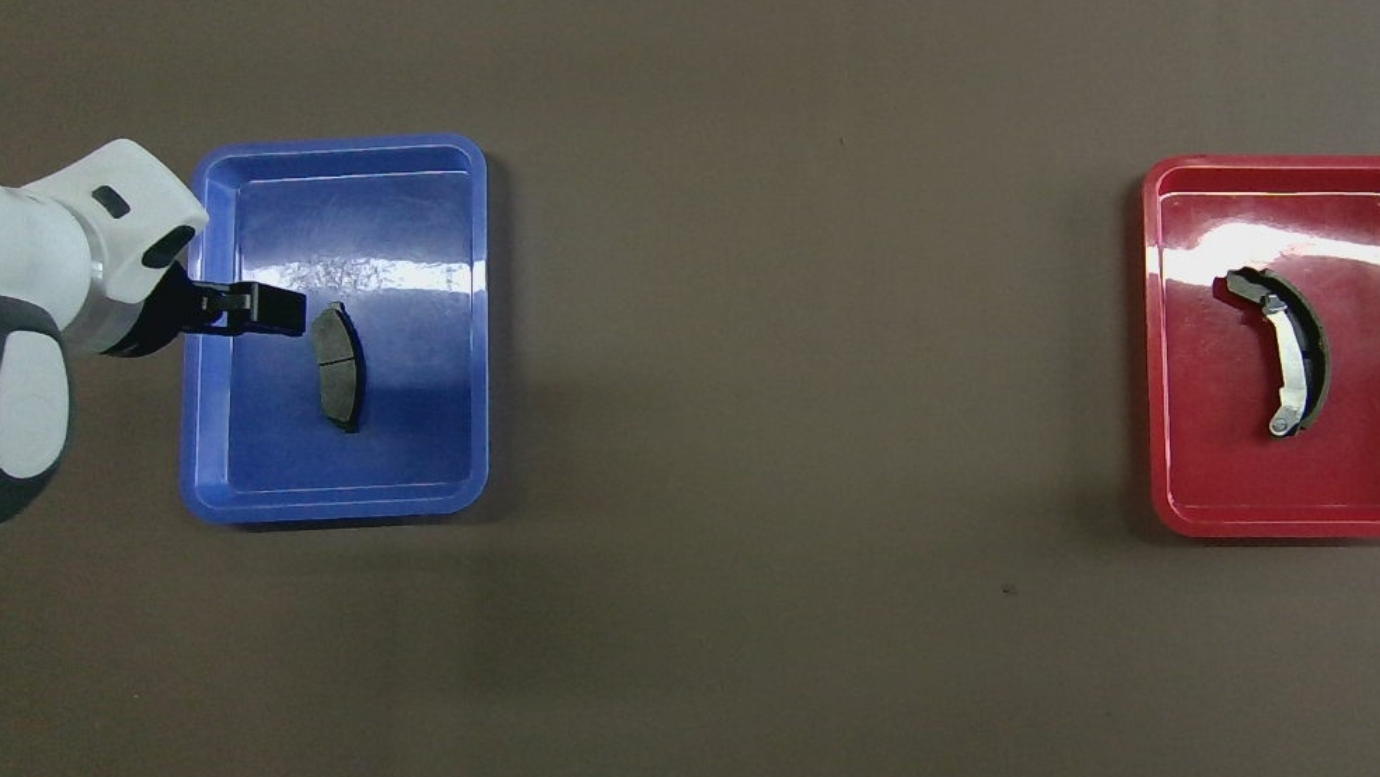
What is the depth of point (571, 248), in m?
0.88
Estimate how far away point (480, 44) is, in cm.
88.9
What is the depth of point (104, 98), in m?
0.89
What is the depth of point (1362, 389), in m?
0.85
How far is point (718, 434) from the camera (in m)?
0.85
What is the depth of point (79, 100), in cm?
88.8
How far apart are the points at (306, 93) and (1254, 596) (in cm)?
96.6
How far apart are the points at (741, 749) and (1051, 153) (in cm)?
59.3
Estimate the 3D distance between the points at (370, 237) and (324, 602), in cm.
32.3
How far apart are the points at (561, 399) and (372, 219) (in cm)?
24.2
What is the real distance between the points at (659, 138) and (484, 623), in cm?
45.8
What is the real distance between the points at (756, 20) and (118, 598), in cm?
76.2
